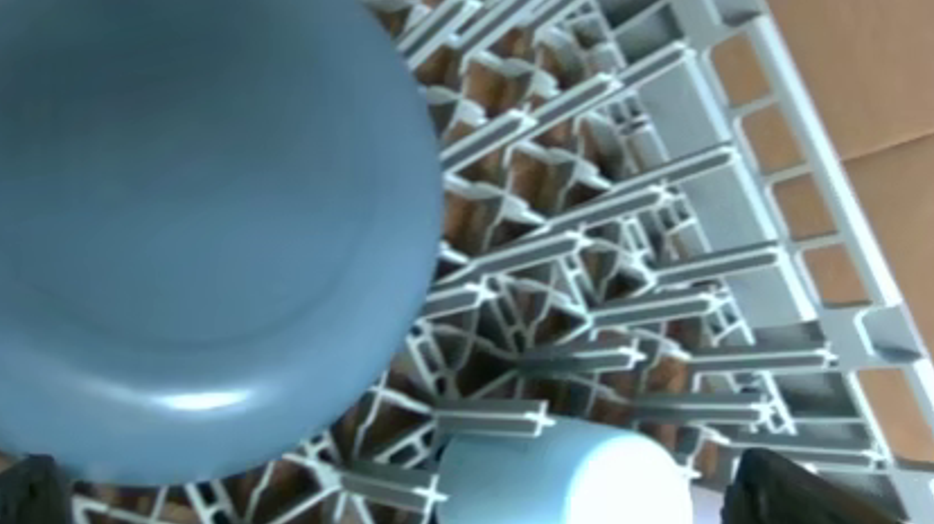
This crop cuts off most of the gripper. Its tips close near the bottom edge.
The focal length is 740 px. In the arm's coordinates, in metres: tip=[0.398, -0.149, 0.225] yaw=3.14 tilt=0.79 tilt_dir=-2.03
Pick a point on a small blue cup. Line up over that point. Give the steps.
Small blue cup: pixel (583, 511)
Where the gripper would land: (197, 479)
Error right in the picture ≈ 0.132 m
Error up in the picture ≈ -0.013 m
Picture right, in the arm's axes = (cos(yaw), sin(yaw)) = (cos(3.14), sin(3.14)) = (-1.000, 0.002)
Picture up, in the arm's axes = (-sin(yaw), cos(yaw)) = (-0.002, -1.000)
Move = error right × picture right + error up × picture up = 0.132 × (-1.000, 0.002) + (-0.013) × (-0.002, -1.000) = (-0.132, 0.013) m
New position = tip + move = (0.398, -0.149) + (-0.132, 0.013) = (0.266, -0.136) m
Length of the move = √((-0.132)² + 0.013²) = 0.133 m
Already lined up (within 0.02 m)? 0.133 ≥ 0.02, so no
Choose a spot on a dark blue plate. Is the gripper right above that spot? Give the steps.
Dark blue plate: pixel (131, 186)
Where the gripper would land: (197, 479)
Error right in the picture ≈ -0.027 m
Error up in the picture ≈ 0.079 m
Picture right, in the arm's axes = (cos(yaw), sin(yaw)) = (cos(3.14), sin(3.14)) = (-1.000, 0.002)
Picture up, in the arm's axes = (-sin(yaw), cos(yaw)) = (-0.002, -1.000)
Move = error right × picture right + error up × picture up = -0.027 × (-1.000, 0.002) + 0.079 × (-0.002, -1.000) = (0.027, -0.079) m
New position = tip + move = (0.398, -0.149) + (0.027, -0.079) = (0.425, -0.228) m
Length of the move = √(0.027² + (-0.079)²) = 0.083 m
Lined up (within 0.02 m)? 0.083 ≥ 0.02, so no
